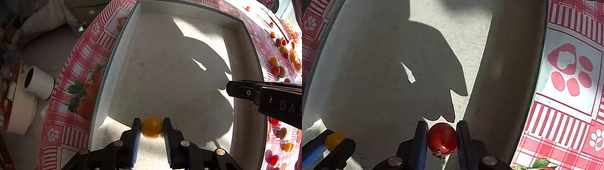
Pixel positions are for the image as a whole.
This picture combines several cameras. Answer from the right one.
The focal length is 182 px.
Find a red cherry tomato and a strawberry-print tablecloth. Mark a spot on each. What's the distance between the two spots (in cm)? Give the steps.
Red cherry tomato: at (442, 138), depth ≈ 10.9 cm
Strawberry-print tablecloth: at (578, 68), depth ≈ 12.3 cm
Difference across the image ≈ 12.6 cm
Depth difference = 12.3 − 10.9 = 1.4 cm
Straight-line distance = √(difference across the image² + depth difference²) = √(12.6² + 1.4²) = 12.7 cm
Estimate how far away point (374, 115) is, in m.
0.165
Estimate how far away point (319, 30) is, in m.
0.194
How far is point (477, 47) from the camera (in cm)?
15.0
